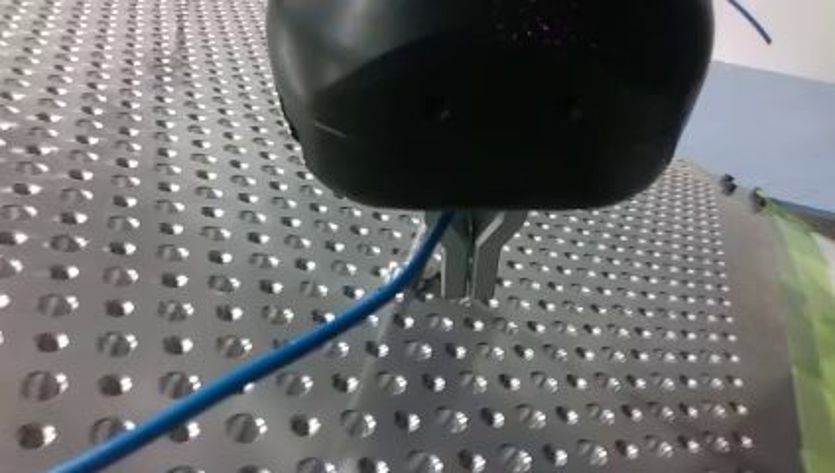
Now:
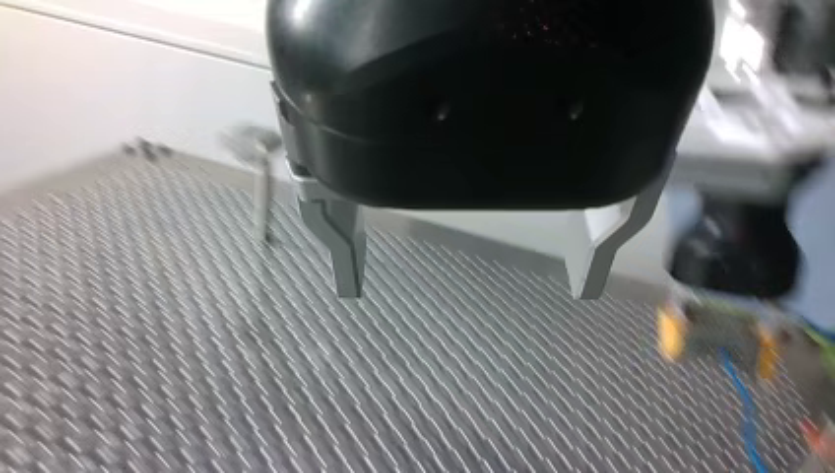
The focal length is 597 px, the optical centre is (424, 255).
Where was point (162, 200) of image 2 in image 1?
out of view
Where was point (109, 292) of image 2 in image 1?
out of view
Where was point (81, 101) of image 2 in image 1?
out of view
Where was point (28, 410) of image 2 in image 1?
out of view
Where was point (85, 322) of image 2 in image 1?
out of view
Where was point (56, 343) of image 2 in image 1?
out of view
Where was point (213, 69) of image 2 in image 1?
out of view
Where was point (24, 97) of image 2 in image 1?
out of view
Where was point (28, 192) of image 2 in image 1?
out of view
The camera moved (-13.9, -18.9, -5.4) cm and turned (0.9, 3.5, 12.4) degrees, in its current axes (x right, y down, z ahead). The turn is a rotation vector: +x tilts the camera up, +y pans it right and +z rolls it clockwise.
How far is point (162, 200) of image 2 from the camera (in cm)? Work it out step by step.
Match in image 1: out of view, so can't triangulate
Estimated depth ≈ 63.1 cm
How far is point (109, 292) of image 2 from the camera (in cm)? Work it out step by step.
Match in image 1: out of view, so can't triangulate
Estimated depth ≈ 47.3 cm
